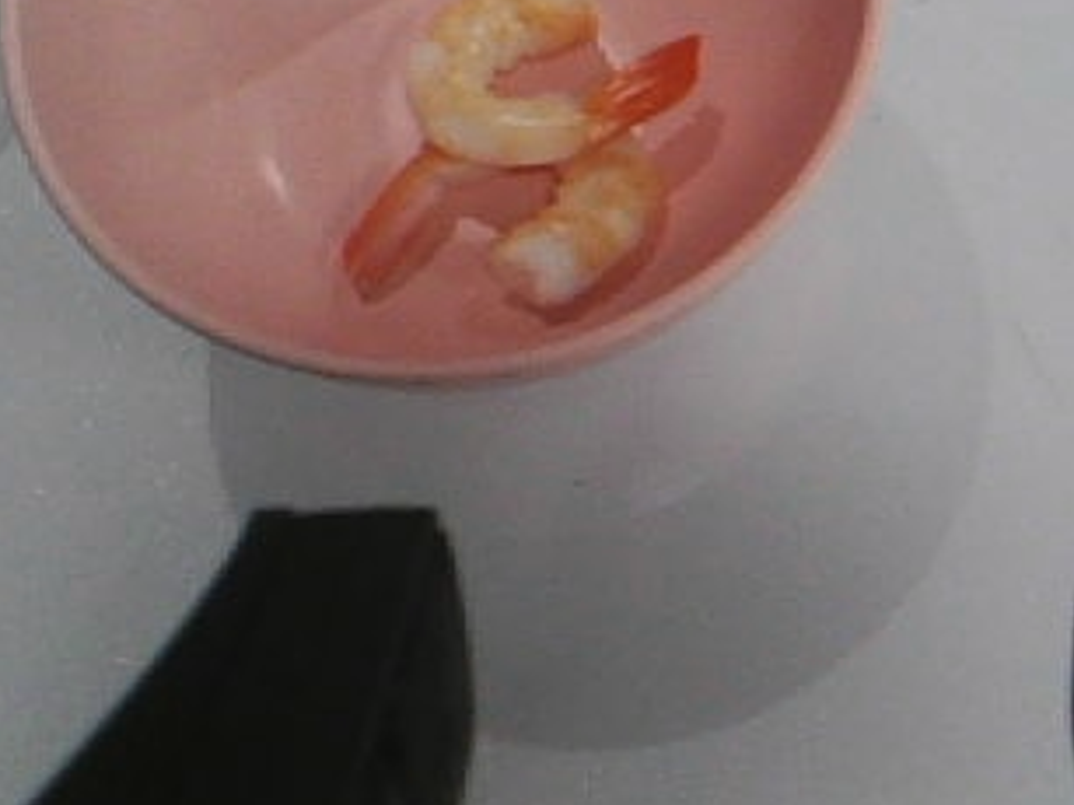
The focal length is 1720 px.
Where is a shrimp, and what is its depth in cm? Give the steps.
Position in the image: (606, 208)
Opposite edges: (513, 293), (649, 157)
Apparent size = sqrt((649 - 513)**2 + (293 - 157)**2) = 192 px
Real size ~ 3.3 cm
Depth = focal length * real size / apparent size = 1720 * 3.3 / 192 = 29.6 cm
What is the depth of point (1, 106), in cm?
32.4
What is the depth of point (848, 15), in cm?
27.0
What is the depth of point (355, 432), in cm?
30.0
